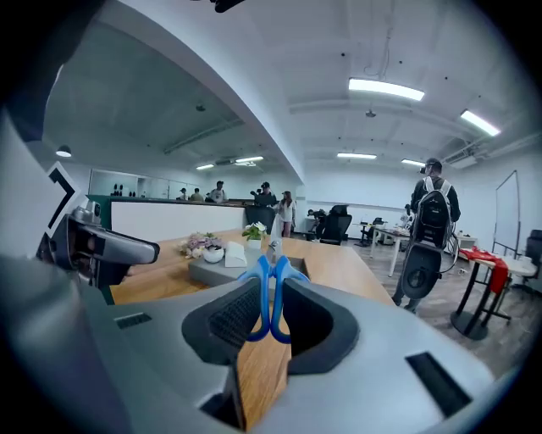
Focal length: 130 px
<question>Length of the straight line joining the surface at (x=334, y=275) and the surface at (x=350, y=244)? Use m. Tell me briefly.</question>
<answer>approx 4.20 m</answer>
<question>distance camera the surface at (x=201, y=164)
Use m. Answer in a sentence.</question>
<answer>It's roughly 5.44 m from the lens.</answer>
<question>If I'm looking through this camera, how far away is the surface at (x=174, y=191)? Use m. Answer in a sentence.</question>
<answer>The depth is 4.80 m.</answer>
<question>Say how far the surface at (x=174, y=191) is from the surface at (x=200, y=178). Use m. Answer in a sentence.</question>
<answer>I'd say 1.55 m.</answer>
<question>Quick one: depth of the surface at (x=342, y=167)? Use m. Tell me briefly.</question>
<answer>Around 4.42 m.</answer>
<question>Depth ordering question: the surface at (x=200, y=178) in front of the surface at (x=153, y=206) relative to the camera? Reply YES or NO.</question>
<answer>NO</answer>
